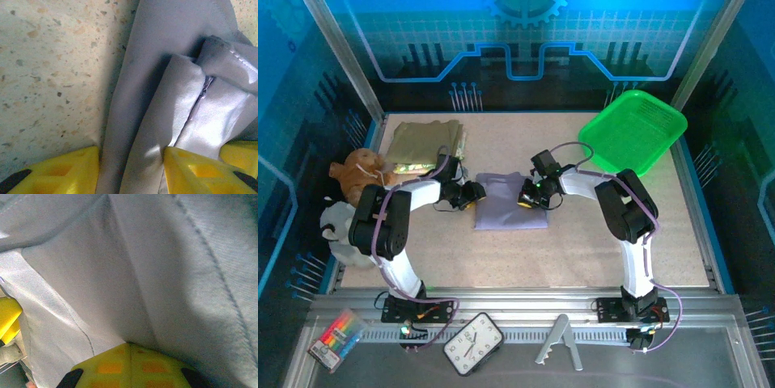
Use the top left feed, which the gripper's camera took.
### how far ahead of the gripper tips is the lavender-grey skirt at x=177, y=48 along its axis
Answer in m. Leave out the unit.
0.022

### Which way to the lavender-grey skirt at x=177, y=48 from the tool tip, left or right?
right

